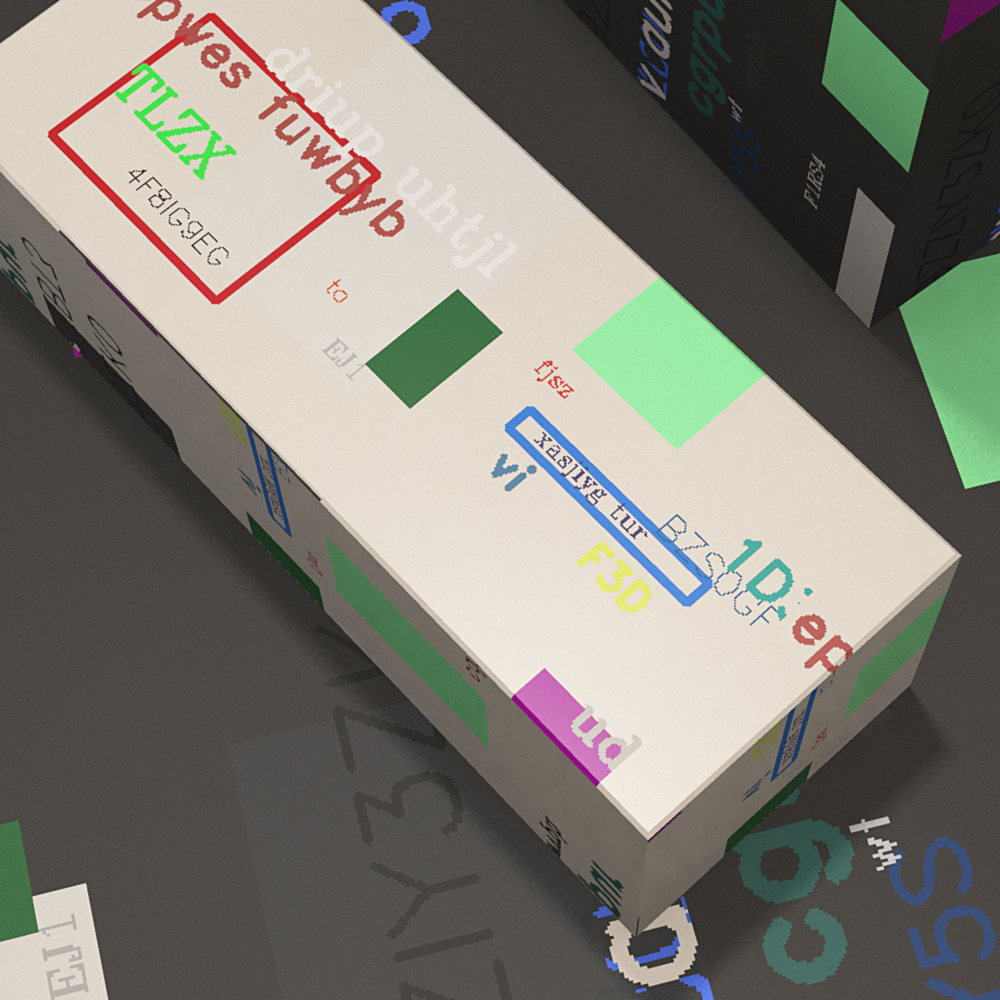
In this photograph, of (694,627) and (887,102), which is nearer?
(694,627)

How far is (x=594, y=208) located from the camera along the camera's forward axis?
1.700 ft

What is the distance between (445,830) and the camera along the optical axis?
18.28 inches

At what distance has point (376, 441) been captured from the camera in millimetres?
424

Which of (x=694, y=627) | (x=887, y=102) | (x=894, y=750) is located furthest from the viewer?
(x=894, y=750)

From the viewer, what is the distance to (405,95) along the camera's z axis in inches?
17.81

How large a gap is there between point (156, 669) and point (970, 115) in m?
0.186

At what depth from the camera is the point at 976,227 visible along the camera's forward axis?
1.636ft

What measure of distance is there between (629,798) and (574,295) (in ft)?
0.303

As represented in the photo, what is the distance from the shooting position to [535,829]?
1.513ft

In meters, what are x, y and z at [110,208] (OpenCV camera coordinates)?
(-0.070, -0.052, 0.444)

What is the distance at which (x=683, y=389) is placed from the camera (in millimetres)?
427

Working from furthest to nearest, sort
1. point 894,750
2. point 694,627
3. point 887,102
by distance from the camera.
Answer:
point 894,750 > point 887,102 > point 694,627

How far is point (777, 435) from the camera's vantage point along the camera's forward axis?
0.423 m

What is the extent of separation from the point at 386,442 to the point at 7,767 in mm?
107

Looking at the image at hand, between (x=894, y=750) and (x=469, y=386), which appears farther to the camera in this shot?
(x=894, y=750)

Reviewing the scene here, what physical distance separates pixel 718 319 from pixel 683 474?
9.4 cm

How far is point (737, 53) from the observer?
0.480 m

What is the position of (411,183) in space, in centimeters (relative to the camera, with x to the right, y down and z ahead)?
(-1.6, -5.7, 44.5)

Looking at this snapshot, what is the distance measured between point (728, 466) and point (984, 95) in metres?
0.086

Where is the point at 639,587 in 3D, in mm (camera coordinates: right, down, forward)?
(23, 15, 412)

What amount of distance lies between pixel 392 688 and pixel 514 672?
0.241 feet
